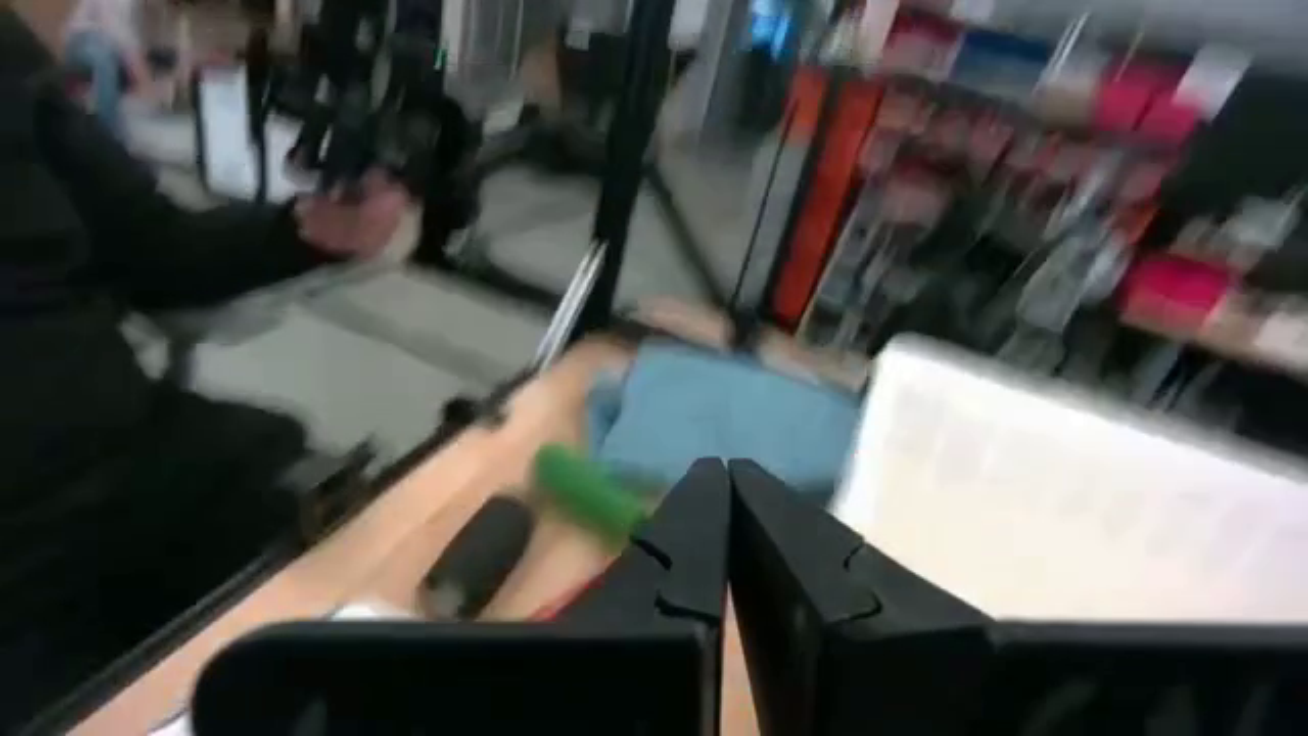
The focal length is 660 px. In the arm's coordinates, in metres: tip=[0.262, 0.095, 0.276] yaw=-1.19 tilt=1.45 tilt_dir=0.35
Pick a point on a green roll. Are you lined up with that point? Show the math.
Green roll: pixel (575, 481)
Spot straight below the gripper: below the picture
Offset right in the picture ≈ -0.027 m
Offset up in the picture ≈ 0.330 m
Picture right, in the arm's axes = (cos(yaw), sin(yaw)) = (cos(-1.19), sin(-1.19)) = (0.372, -0.928)
Picture up, in the arm's axes = (-sin(yaw), cos(yaw)) = (0.928, 0.372)
Move = offset right × picture right + offset up × picture up = -0.027 × (0.372, -0.928) + 0.330 × (0.928, 0.372) = (0.296, 0.148) m
New position = tip + move = (0.262, 0.095) + (0.296, 0.148) = (0.558, 0.243) m
Length of the move = √(0.296² + 0.148²) = 0.331 m
Lined up (within 0.02 m)? 0.331 ≥ 0.02, so no
